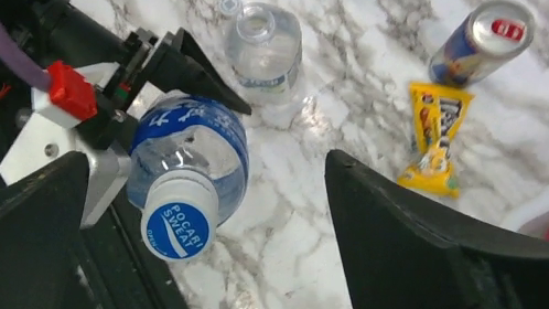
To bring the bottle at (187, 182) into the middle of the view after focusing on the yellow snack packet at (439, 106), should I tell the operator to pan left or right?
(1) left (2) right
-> 1
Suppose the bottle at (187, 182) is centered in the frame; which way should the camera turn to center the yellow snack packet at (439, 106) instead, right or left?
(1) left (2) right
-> 2
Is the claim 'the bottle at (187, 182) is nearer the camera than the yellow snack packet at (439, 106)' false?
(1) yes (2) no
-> 2
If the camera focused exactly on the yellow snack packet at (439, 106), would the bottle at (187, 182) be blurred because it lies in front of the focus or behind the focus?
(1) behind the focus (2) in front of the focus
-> 2
